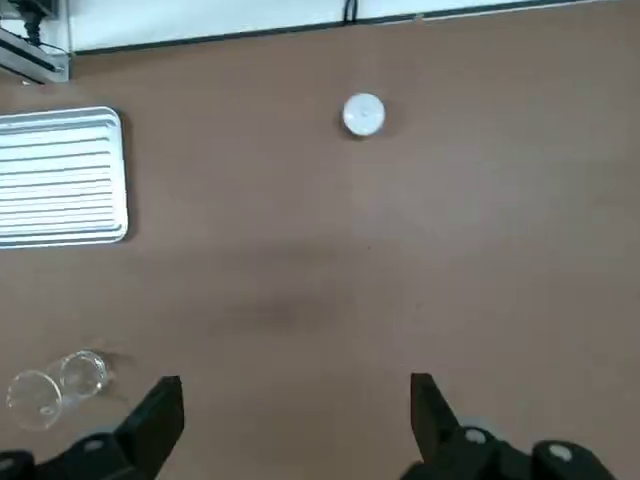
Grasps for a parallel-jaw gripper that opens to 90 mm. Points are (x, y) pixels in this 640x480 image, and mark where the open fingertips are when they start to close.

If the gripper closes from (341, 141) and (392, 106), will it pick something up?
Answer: Yes

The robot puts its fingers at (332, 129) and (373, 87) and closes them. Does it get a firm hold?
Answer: Yes

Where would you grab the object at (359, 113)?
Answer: [[337, 122], [390, 118]]

